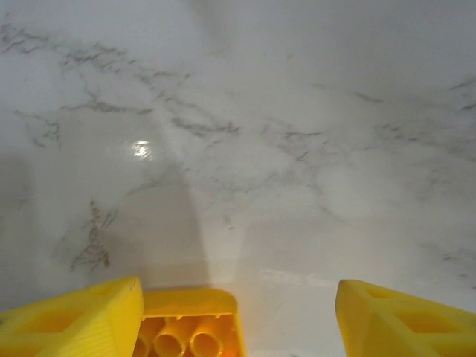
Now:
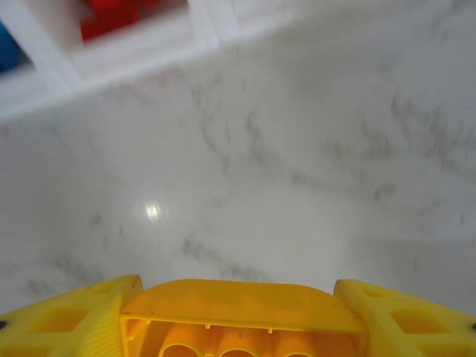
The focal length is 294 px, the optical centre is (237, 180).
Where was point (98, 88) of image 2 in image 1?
out of view
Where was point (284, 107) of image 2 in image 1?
out of view
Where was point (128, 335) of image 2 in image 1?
moved
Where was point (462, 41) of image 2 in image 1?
out of view
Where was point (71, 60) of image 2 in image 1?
out of view
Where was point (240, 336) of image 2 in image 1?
moved
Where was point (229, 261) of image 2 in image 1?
[68, 44]
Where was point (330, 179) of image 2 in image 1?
out of view
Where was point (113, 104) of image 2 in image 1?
out of view
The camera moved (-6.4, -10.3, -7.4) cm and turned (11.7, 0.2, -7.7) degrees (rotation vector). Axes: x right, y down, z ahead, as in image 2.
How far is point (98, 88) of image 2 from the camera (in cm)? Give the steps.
In image 1: out of view, so can't triangulate
Estimated depth ≈ 25.4 cm
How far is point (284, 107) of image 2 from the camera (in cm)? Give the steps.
In image 1: out of view, so can't triangulate
Estimated depth ≈ 21.6 cm
